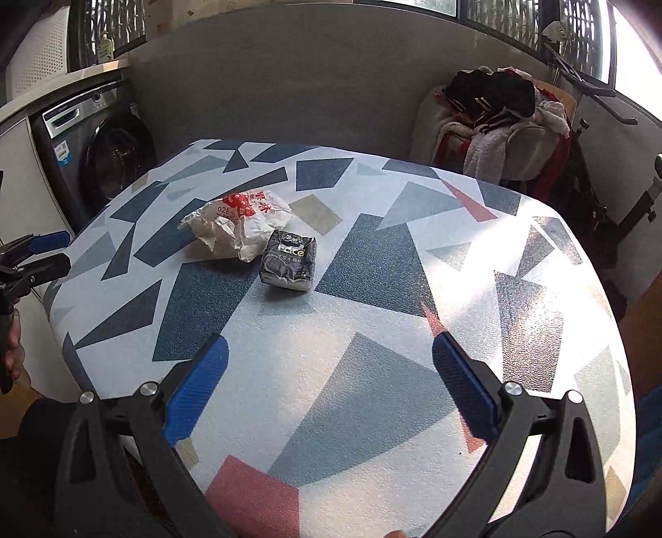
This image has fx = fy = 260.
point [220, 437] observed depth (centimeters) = 14.1
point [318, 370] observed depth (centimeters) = 18.4
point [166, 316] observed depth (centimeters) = 21.4
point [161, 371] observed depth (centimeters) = 17.3
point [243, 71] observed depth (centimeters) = 80.4
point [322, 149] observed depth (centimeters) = 50.3
